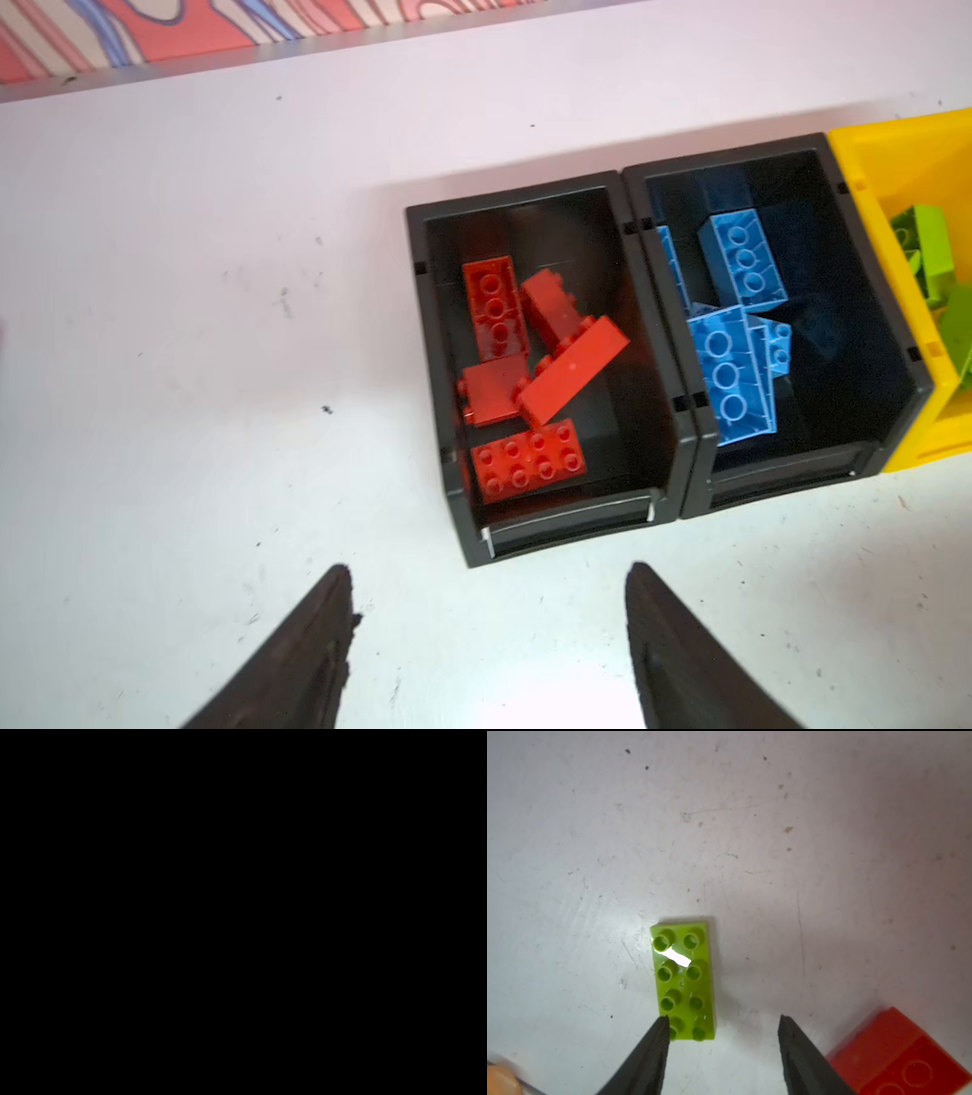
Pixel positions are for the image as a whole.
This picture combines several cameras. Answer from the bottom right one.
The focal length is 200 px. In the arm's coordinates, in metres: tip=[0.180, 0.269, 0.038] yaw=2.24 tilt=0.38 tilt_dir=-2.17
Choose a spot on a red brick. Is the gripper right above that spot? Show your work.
Red brick: pixel (898, 1055)
Spot straight below the gripper: (724, 996)
Gap right in the picture ~ 0.082 m
Gap up in the picture ~ -0.011 m
Picture right, in the arm's axes = (cos(yaw), sin(yaw)) = (cos(2.24), sin(2.24)) = (-0.620, 0.784)
Picture up, in the arm's axes = (-sin(yaw), cos(yaw)) = (-0.784, -0.620)
Move = gap right * picture right + gap up * picture up = 0.082 * (-0.620, 0.784) + (-0.011) * (-0.784, -0.620) = (-0.042, 0.071) m
New position = tip + move = (0.180, 0.269) + (-0.042, 0.071) = (0.138, 0.340) m
Length of the move = sqrt((-0.042)**2 + 0.071**2) = 0.082 m
Lined up (within 0.02 m)? 0.082 >= 0.02, so no
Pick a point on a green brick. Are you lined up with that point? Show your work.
Green brick: pixel (684, 980)
Spot straight below the gripper: (724, 996)
Gap right in the picture ~ -0.021 m
Gap up in the picture ~ 0.012 m
Picture right, in the arm's axes = (cos(yaw), sin(yaw)) = (cos(2.24), sin(2.24)) = (-0.620, 0.784)
Picture up, in the arm's axes = (-sin(yaw), cos(yaw)) = (-0.784, -0.620)
Move = gap right * picture right + gap up * picture up = -0.021 * (-0.620, 0.784) + 0.012 * (-0.784, -0.620) = (0.004, -0.024) m
New position = tip + move = (0.180, 0.269) + (0.004, -0.024) = (0.184, 0.245) m
Length of the move = sqrt(0.004**2 + (-0.024)**2) = 0.024 m
Lined up (within 0.02 m)? 0.024 >= 0.02, so no
